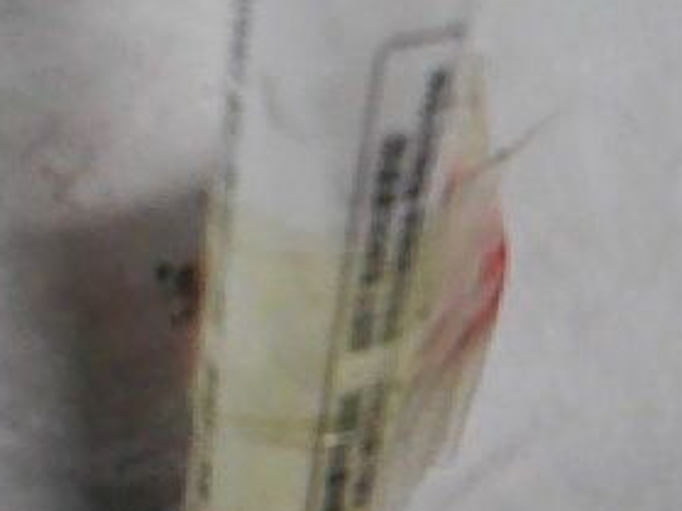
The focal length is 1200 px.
[request] What distance is point [521, 196] from the camera at?
A: 3.9 centimetres
B: 7.3 centimetres
C: 26.3 centimetres
D: 13.9 centimetres
[reply] D
[request] farther from camera: point [668, 235] or point [81, 218]?
A: point [668, 235]
B: point [81, 218]
[reply] A
[request] Determine whether point [541, 133] is located at a distance greater than 5.9 centimetres from the camera.
A: No
B: Yes
[reply] B
[request] Compute the norm of the vector from point [629, 446] to point [649, 89].
A: 4.8 centimetres
B: 2.9 centimetres
C: 1.7 centimetres
[reply] A
[request] Point [629, 446] closer than 9.7 centimetres to the lens?
A: No
B: Yes
[reply] A
[request] Which is farther out, point [675, 504] or point [649, 89]?
A: point [649, 89]
B: point [675, 504]
[reply] B
